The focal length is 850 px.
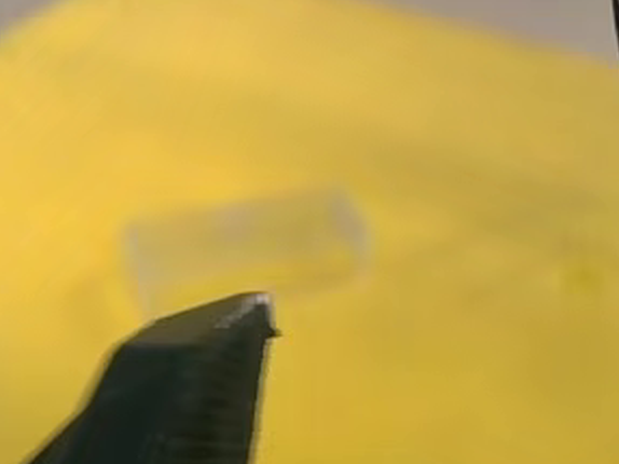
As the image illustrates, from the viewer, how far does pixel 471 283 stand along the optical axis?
1.128 feet

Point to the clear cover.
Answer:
(246,240)

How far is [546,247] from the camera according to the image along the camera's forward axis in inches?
14.41

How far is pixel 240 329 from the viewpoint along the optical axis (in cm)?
8.8

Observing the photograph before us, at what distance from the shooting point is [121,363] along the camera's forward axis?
74mm

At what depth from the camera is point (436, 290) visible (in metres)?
0.339

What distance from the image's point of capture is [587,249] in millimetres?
366
